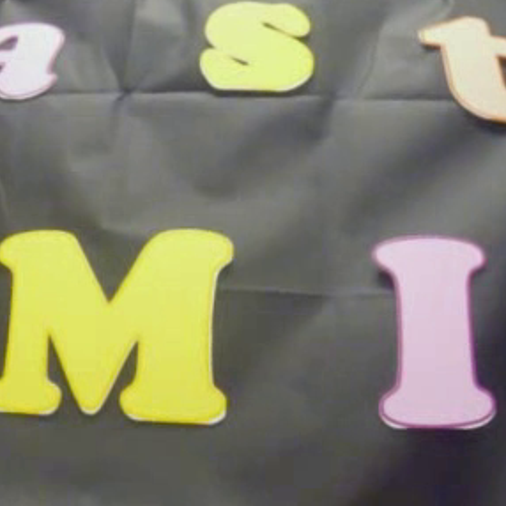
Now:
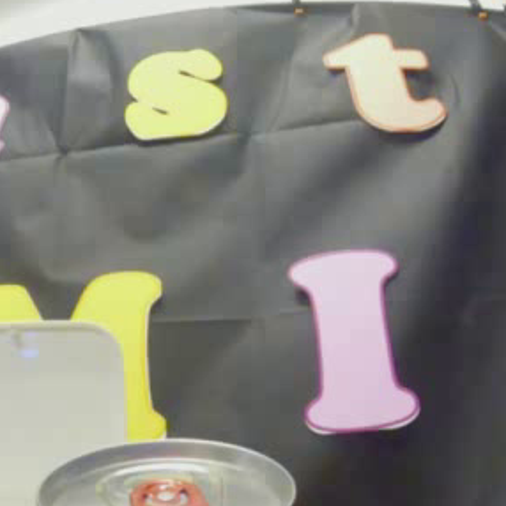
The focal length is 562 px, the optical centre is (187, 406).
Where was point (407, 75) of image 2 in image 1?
[503, 64]
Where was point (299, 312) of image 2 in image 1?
[380, 295]
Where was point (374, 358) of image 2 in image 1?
[455, 354]
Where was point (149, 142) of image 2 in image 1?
[225, 92]
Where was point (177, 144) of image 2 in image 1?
[256, 98]
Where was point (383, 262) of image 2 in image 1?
[471, 255]
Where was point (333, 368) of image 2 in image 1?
[412, 360]
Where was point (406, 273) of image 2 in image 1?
[492, 269]
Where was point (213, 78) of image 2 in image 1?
[299, 35]
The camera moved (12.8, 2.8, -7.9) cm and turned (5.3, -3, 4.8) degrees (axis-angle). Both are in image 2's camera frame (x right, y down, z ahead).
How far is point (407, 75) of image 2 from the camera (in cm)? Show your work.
In image 1: (503, 64)
Lens distortion: too large to triangulate
Depth by eye ≈ 80.1 cm
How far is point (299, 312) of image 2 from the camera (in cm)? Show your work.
In image 1: (380, 295)
Lens distortion: too large to triangulate
Depth by eye ≈ 81.2 cm
